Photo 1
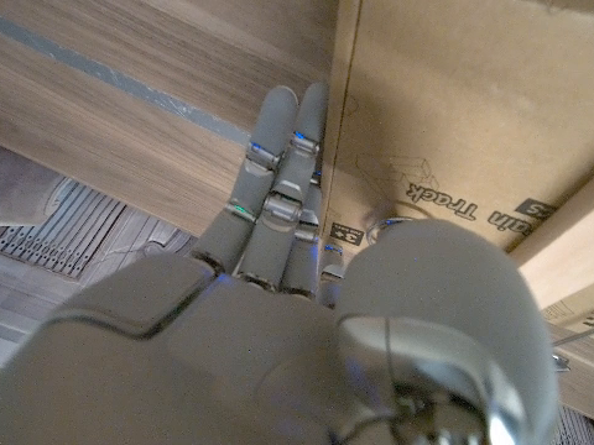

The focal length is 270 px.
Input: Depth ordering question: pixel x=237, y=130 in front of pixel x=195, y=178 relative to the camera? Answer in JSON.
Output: {"result": true}
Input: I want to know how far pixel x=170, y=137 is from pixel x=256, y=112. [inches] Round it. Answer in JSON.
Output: {"result_in": 4}
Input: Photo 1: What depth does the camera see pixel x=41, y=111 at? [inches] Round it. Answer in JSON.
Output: {"result_in": 11}
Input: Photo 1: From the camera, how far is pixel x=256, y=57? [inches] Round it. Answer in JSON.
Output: {"result_in": 6}
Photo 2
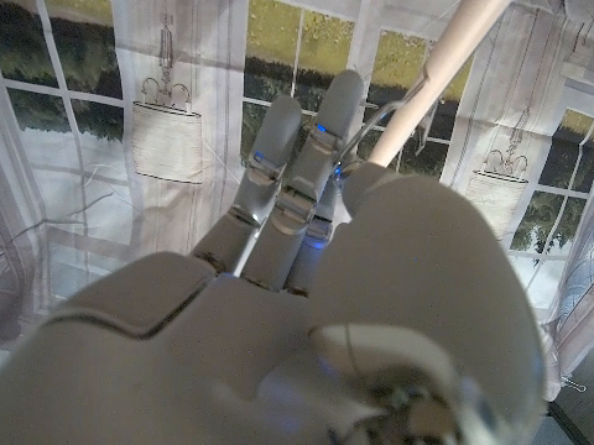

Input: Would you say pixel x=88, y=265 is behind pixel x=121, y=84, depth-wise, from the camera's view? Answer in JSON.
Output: {"result": true}
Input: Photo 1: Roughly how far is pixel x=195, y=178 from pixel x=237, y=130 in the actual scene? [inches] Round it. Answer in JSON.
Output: {"result_in": 3}
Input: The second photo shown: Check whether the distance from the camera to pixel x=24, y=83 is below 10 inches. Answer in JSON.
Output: {"result": false}
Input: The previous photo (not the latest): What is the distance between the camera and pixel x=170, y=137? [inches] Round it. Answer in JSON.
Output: {"result_in": 9}
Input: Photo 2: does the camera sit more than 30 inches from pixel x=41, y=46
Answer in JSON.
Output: {"result": false}
